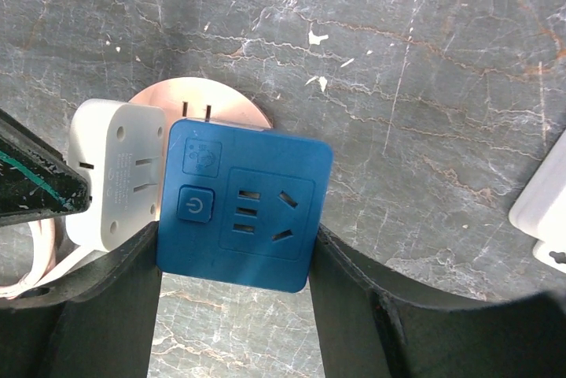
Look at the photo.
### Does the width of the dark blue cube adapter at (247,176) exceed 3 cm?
Yes

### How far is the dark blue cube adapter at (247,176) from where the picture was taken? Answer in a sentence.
The camera is separated from the dark blue cube adapter at (247,176) by 12.2 cm.

